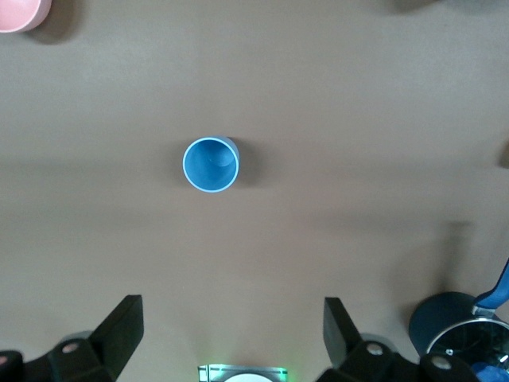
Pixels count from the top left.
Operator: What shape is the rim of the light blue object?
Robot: The rim is round.
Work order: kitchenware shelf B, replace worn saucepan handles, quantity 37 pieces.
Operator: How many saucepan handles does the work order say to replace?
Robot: 37 pieces
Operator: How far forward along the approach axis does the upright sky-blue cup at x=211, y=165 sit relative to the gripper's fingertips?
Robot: 14.6 in
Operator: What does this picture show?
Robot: A robot gripper's two dark fingers are over a plain grey-beige surface with a blue cup, part of a pink item at the top left and a dark pot with a blue handle at the bottom right.
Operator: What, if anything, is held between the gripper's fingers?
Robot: Nothing
